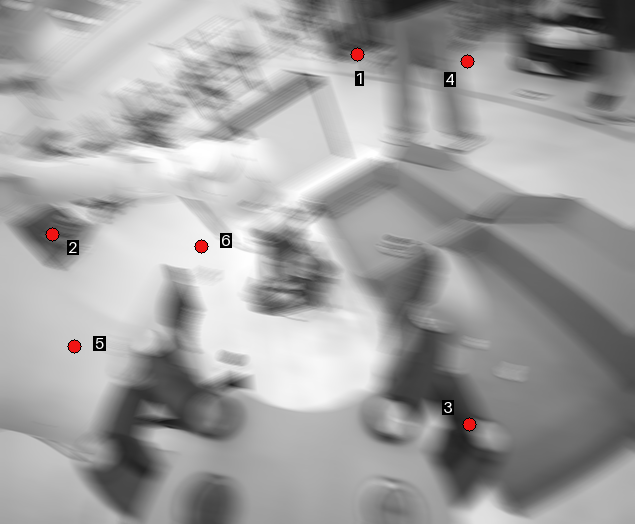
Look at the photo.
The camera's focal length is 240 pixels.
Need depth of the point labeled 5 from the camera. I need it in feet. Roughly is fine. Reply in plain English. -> The image puts the point labeled 5 at a depth of 1 ft.
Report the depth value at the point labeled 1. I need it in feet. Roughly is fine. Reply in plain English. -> From where the picture was taken, the point labeled 1 is about 14 ft away.
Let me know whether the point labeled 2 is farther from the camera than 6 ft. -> Yep.
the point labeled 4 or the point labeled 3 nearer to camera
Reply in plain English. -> Measured from the camera, the closer of the point labeled 4 and the point labeled 3 is the point labeled 3.
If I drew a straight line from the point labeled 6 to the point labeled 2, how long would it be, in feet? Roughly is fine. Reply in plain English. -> The vector from the point labeled 6 to the point labeled 2 has a length of 10 ft.
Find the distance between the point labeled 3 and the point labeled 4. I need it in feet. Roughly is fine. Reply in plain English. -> The real-world distance between the point labeled 3 and the point labeled 4 is approximately 12 ft.
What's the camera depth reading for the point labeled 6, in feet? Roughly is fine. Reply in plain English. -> In camera coordinates, the point labeled 6 has a depth of 7 ft.
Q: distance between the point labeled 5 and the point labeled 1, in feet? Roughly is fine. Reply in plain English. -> The distance of the point labeled 5 from the point labeled 1 is about 18 ft.
